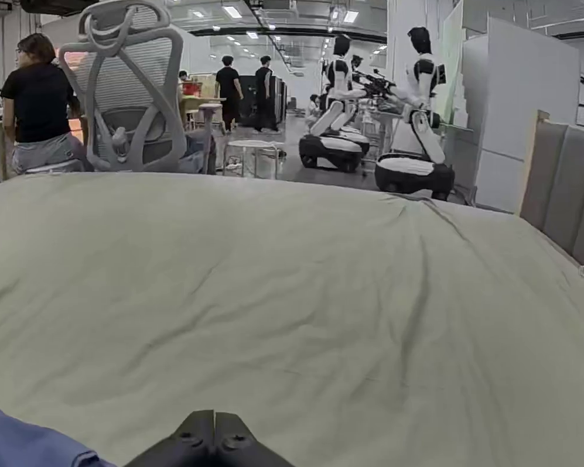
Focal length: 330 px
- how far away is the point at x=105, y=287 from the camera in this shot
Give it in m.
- Maybe 0.412m.
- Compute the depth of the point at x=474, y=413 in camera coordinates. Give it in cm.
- It's about 28.2cm away.
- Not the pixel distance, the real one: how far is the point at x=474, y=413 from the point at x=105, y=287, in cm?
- My estimate is 48.6cm.
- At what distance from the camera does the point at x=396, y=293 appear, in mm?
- Approximately 486mm.
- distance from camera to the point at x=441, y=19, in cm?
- Somewhere near 456.4cm.
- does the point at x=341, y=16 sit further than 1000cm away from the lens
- No
